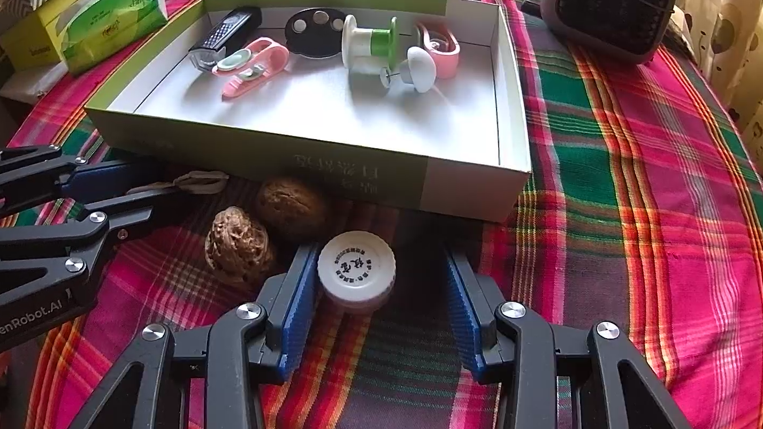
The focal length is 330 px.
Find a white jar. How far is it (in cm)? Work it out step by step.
Pixel: (356, 272)
Opposite edges: (320, 282), (395, 259)
Span in the image = sqrt((395 - 320)^2 + (282 - 259)^2) = 78 px
Physical span ≈ 2.6 cm
Distance = focal length * physical span / span in the image = 330 * 2.6 / 78 = 11.0 cm
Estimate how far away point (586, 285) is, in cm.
11.3
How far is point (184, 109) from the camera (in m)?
0.18
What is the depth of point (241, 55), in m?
0.18
